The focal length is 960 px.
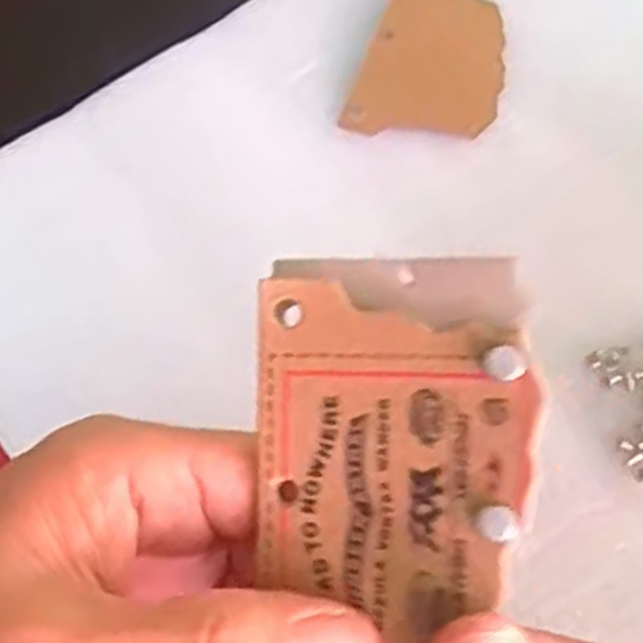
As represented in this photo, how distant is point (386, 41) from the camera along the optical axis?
383mm

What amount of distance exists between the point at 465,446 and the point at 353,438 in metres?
0.022

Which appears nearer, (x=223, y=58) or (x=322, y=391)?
(x=322, y=391)

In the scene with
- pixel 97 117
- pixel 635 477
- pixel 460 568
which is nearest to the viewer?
pixel 460 568

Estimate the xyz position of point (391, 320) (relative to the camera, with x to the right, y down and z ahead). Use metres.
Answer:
(0.014, 0.000, 0.190)

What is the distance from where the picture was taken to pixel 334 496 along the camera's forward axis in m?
0.189

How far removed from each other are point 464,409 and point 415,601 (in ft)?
0.126

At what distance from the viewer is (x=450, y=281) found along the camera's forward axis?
19.2 centimetres

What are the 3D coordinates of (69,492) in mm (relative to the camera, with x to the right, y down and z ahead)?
(-49, 33, 182)

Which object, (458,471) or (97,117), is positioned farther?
(97,117)

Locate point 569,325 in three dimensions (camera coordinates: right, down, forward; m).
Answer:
(0.084, 0.001, 0.324)

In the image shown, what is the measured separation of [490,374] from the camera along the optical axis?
0.600ft

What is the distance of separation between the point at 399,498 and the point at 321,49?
0.249 meters

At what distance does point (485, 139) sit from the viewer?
36.6cm

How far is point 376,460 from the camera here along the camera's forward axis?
18.7 cm

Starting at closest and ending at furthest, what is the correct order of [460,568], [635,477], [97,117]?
1. [460,568]
2. [635,477]
3. [97,117]

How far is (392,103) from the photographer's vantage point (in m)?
0.371

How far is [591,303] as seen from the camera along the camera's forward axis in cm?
32.7

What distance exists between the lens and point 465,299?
0.619ft

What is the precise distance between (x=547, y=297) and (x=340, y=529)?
0.168 meters

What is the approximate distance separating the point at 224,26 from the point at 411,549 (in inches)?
10.83

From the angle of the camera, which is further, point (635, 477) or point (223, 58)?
point (223, 58)

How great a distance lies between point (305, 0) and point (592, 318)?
0.589ft
